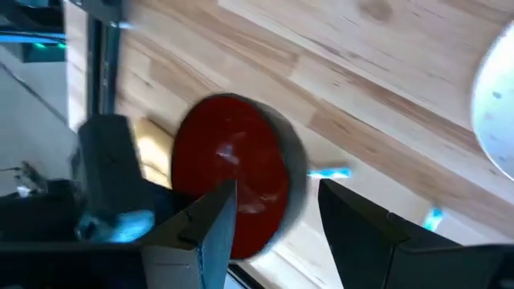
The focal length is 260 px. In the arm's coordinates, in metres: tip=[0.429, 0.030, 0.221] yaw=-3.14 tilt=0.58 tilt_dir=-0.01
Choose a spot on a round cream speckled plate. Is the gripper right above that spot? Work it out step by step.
Round cream speckled plate: at (493, 89)
Going straight down, the gripper lands at: (381, 106)
Error right in the image ≈ 0.092 m
Error up in the image ≈ 0.025 m
Image right, in the arm's axes = (cos(yaw), sin(yaw)) = (cos(-3.14), sin(-3.14)) = (-1.000, -0.002)
Image up, in the arm's axes = (-sin(yaw), cos(yaw)) = (0.002, -1.000)
Move = error right × image right + error up × image up = 0.092 × (-1.000, -0.002) + 0.025 × (0.002, -1.000) = (-0.092, -0.025) m
Target = tip + move = (0.429, 0.030) + (-0.092, -0.025) = (0.337, 0.005) m
Distance to move = √((-0.092)² + (-0.025)²) = 0.095 m
Lined up (within 0.02 m)? 0.095 ≥ 0.02, so no
